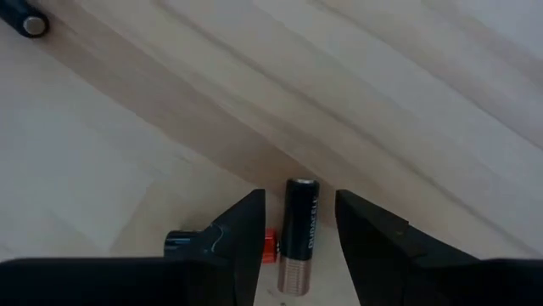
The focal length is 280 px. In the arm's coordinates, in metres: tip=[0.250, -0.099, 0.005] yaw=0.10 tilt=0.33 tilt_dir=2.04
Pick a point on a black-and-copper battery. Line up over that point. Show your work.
Black-and-copper battery: pixel (299, 229)
Spot straight below the gripper: (300, 199)
Error right in the picture ≈ 0.000 m
Error up in the picture ≈ -0.013 m
Picture right, in the arm's axes = (cos(yaw), sin(yaw)) = (cos(0.10), sin(0.10)) = (0.995, 0.100)
Picture up, in the arm's axes = (-sin(yaw), cos(yaw)) = (-0.100, 0.995)
Move = error right × picture right + error up × picture up = 0.000 × (0.995, 0.100) + (-0.013) × (-0.100, 0.995) = (0.001, -0.013) m
New position = tip + move = (0.250, -0.099) + (0.001, -0.013) = (0.251, -0.112) m
Distance to move = √(0.001² + (-0.013)²) = 0.013 m
Lined up to begin with (within 0.02 m)? 0.013 < 0.02, so yes
